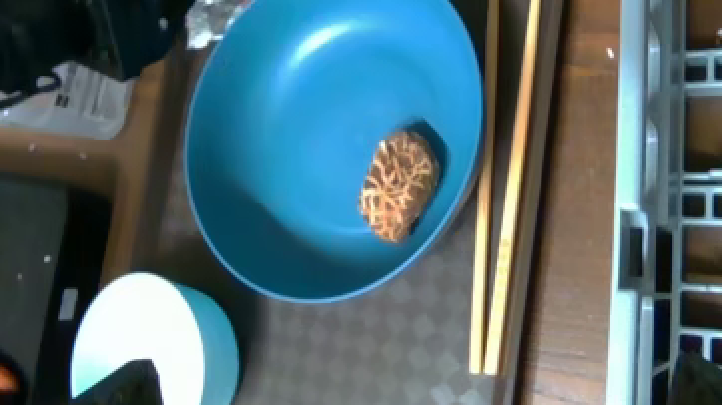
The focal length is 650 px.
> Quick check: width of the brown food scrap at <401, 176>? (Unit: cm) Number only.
4
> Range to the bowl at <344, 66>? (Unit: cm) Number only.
43
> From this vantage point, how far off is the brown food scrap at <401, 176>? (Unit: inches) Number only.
14
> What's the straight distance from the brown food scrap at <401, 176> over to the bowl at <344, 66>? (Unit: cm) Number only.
10
